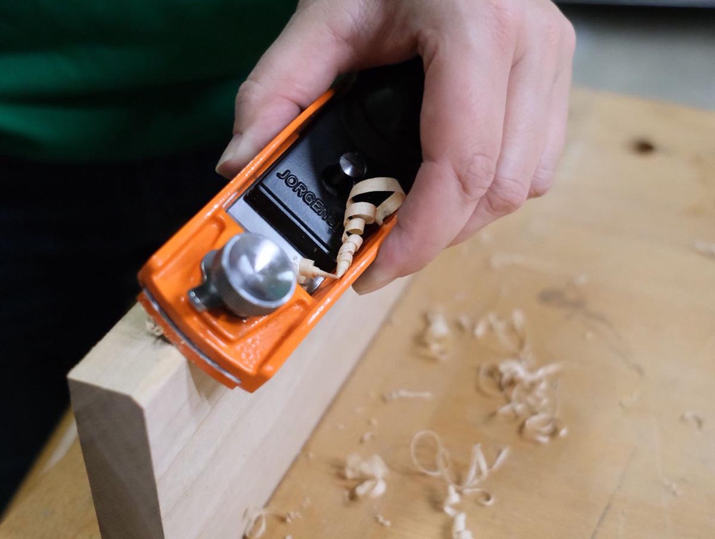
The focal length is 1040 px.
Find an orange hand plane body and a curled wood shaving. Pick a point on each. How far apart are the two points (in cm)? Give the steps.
Orange hand plane body: at (285, 229), depth ≈ 34.9 cm
Curled wood shaving: at (357, 225), depth ≈ 35.5 cm
Offset in the image plane ≈ 2.4 cm
Depth offset = 35.5 − 34.9 = 0.6 cm
Distance = √(offset in the image plane² + depth offset²) = √(2.4² + 0.6²) = 2.5 cm
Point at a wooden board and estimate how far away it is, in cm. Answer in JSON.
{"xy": [203, 425], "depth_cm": 34.4}
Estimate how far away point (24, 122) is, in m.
0.44
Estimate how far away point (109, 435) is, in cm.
31.8
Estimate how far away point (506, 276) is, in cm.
51.5
